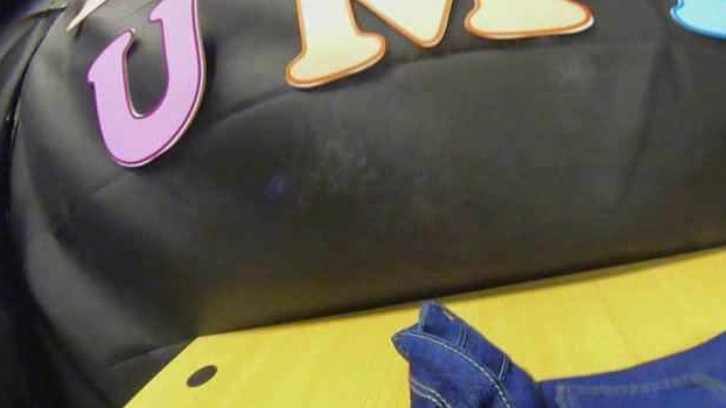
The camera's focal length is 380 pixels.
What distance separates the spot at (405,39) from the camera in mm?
407 mm

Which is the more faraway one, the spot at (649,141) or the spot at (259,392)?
The spot at (259,392)

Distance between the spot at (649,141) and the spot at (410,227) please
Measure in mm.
326 mm

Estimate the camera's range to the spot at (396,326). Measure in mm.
456 mm

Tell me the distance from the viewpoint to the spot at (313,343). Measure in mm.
488 mm

